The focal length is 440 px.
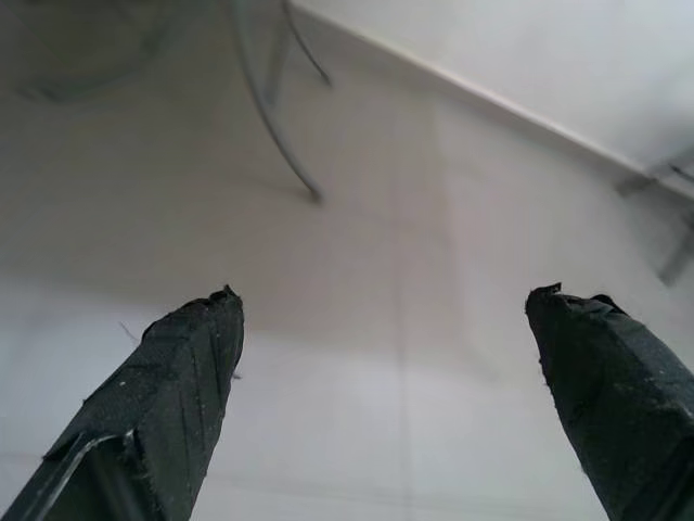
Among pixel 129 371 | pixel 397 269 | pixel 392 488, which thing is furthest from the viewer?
pixel 397 269

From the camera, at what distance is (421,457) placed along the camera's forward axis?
717 millimetres

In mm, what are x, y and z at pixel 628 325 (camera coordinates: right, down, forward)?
(50, 12, 77)

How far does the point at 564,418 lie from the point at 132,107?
3.170 ft

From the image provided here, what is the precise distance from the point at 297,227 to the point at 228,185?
0.16 metres

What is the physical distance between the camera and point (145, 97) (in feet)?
2.92

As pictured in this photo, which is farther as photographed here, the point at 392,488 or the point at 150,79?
the point at 150,79

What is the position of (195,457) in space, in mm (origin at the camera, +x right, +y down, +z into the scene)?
(-26, 35, 75)

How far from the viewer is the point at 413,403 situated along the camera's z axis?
2.528 ft

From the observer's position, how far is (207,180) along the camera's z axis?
841mm

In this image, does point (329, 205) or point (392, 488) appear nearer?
point (392, 488)

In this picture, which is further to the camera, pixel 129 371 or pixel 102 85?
pixel 102 85

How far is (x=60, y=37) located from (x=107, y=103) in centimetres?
19.4

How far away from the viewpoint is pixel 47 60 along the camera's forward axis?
851 millimetres

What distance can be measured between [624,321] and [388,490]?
0.68 meters

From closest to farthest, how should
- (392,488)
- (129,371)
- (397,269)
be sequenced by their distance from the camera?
1. (129,371)
2. (392,488)
3. (397,269)

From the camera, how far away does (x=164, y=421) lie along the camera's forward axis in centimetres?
6.4

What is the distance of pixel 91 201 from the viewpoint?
76.7cm

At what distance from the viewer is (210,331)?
0.269 ft

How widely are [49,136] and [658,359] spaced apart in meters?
0.96

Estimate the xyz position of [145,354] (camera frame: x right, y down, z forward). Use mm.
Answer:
(-33, 16, 71)

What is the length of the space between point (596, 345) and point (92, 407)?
0.266 ft

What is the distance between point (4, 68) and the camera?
0.81m
